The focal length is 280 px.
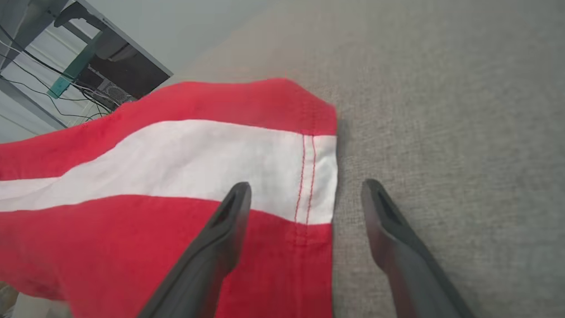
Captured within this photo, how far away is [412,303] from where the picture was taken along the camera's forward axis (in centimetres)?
6.2

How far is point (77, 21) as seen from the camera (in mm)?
1445

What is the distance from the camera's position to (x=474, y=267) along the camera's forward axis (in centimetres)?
8.8

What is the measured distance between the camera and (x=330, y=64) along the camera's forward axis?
18.9 cm

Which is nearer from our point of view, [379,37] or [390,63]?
[390,63]

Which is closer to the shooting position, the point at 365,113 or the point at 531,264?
the point at 531,264

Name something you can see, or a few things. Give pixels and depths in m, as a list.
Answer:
- cloth (269,171): 0.138 m

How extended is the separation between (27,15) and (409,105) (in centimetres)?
132.0

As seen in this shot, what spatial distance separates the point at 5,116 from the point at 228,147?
2770mm

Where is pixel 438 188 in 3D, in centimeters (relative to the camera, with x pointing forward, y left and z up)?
(10.5, -6.1, -1.2)

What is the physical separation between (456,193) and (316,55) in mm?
147

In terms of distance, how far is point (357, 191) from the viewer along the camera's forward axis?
0.413 feet

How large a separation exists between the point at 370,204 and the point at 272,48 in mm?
219

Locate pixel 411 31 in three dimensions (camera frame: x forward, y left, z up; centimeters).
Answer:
(15.7, -7.8, 7.7)

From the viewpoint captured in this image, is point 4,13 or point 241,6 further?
point 4,13

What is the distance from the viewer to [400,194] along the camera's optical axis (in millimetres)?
114

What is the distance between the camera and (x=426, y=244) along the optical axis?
0.100 metres

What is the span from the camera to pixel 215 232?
8.3cm
